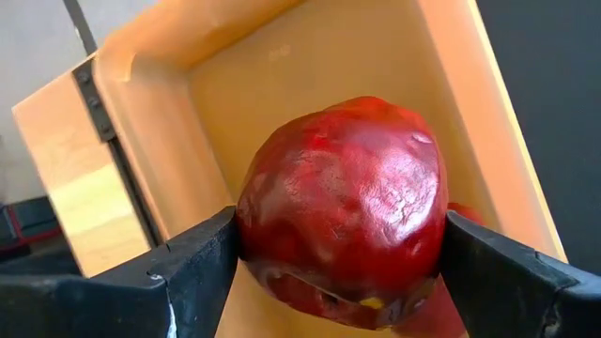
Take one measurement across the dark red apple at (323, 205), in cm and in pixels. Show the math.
Physical size ~ 6.2 cm
Edge pixels: (241, 194), (443, 223)
Apparent size = sqrt((443 - 241)**2 + (223 - 194)**2) = 204 px
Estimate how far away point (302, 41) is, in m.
0.208
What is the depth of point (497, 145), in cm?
13.9
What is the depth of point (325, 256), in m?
0.083
